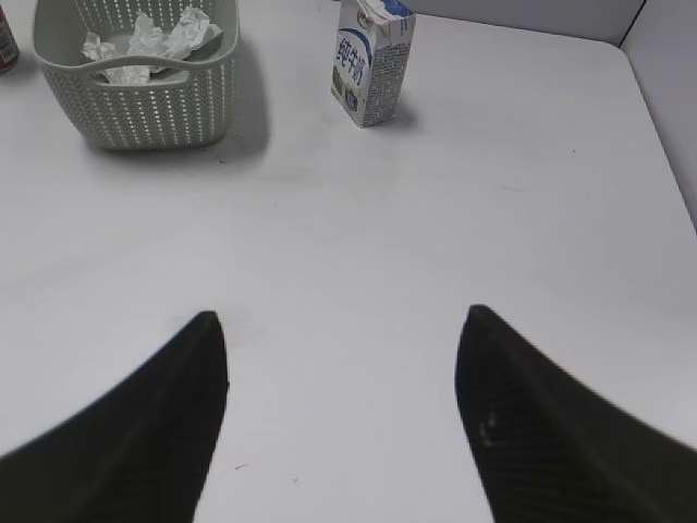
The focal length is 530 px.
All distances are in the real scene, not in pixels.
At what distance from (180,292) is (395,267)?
163mm

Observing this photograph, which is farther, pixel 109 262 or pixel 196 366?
pixel 109 262

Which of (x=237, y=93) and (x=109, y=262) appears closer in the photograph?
(x=109, y=262)

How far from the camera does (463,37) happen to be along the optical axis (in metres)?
0.647

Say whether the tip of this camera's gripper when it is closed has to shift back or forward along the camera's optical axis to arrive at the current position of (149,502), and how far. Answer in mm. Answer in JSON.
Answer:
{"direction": "back", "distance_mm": 47}

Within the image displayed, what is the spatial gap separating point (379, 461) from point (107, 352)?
0.640 ft

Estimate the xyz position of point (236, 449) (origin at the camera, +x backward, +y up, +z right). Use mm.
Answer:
(-328, -127, -70)

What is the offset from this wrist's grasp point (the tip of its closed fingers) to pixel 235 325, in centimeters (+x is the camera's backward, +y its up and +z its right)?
(-25.8, -3.4, -8.0)

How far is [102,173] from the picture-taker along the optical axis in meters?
0.469

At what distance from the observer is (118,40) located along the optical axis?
22.38 inches

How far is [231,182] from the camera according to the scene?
0.469m

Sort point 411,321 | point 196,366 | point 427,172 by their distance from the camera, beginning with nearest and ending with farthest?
point 196,366 < point 411,321 < point 427,172

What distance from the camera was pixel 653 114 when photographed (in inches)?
22.39

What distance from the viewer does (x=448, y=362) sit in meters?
0.365

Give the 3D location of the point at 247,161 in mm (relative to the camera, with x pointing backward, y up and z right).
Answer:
(-486, 73, -94)

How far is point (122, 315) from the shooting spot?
0.382 m

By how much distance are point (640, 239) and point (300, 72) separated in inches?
14.61

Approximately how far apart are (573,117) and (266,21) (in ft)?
1.197

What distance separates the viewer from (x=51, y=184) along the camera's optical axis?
0.459 meters

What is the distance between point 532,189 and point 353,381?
9.71 inches

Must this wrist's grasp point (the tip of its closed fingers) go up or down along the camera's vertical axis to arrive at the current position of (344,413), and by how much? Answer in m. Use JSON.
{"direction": "down", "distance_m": 0.084}

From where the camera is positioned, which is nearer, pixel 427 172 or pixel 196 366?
pixel 196 366

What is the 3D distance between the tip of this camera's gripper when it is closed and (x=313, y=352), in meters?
0.253

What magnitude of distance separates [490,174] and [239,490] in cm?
33.2

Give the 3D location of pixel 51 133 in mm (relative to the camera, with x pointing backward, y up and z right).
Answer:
(-498, 100, -276)

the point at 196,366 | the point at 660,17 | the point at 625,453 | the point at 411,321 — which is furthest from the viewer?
the point at 660,17

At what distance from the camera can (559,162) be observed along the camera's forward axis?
0.504 m
